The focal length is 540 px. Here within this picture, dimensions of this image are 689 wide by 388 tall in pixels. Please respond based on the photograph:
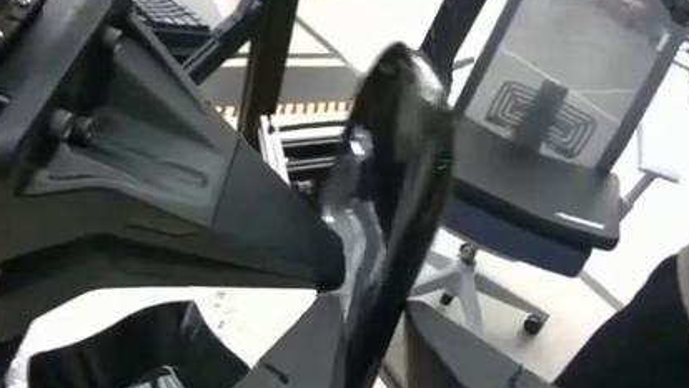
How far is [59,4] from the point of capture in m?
0.103

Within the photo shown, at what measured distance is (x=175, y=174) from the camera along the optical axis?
11.5cm

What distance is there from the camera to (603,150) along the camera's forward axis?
61.53 inches

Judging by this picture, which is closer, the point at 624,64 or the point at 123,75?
the point at 123,75

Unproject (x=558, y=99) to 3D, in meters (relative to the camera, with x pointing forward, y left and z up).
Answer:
(1.605, -0.623, 0.275)

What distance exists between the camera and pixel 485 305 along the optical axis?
183.3 centimetres

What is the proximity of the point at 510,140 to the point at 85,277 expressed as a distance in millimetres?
1670

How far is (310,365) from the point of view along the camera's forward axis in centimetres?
7.3

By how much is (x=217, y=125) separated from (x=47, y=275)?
51mm

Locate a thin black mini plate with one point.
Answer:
(396,157)

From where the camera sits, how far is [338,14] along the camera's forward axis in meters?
3.688

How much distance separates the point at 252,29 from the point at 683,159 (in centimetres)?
116.2

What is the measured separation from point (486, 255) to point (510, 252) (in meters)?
0.573

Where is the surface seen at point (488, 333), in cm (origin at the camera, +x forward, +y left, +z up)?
(174.0, -46.8, -45.5)

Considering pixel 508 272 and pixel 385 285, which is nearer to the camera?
pixel 385 285

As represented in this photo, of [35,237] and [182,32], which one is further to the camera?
[182,32]

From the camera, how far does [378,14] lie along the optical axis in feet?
12.530

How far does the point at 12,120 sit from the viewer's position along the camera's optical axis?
0.280 ft
